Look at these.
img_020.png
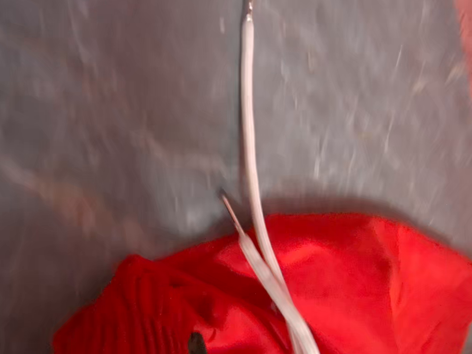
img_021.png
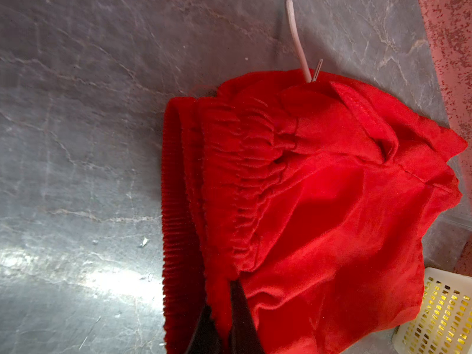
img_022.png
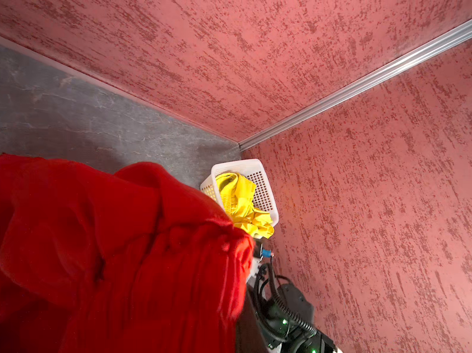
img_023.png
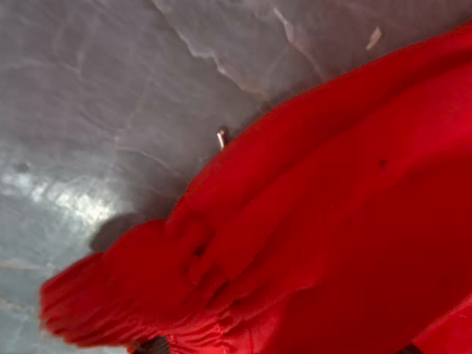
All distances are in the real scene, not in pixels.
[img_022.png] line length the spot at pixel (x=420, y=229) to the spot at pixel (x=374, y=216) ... 11 cm.
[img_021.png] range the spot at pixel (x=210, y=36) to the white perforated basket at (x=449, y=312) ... 60 cm.
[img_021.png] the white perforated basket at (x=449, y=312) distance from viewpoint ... 41 cm.
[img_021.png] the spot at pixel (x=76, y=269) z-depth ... 12 cm.
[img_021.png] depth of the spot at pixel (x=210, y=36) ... 14 cm.
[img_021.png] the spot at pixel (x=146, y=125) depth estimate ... 13 cm.
